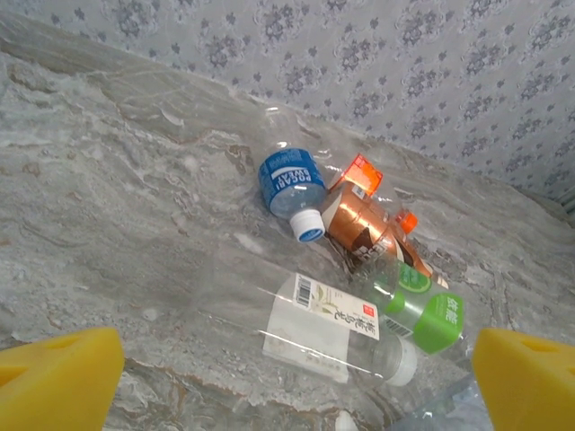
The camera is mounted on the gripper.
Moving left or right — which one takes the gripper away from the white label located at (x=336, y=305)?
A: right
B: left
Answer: B
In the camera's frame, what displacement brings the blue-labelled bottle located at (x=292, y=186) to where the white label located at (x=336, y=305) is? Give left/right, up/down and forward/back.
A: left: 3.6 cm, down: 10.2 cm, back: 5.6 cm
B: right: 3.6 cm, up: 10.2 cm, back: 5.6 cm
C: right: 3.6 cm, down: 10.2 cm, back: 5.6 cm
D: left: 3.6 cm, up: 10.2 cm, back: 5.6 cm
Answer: C
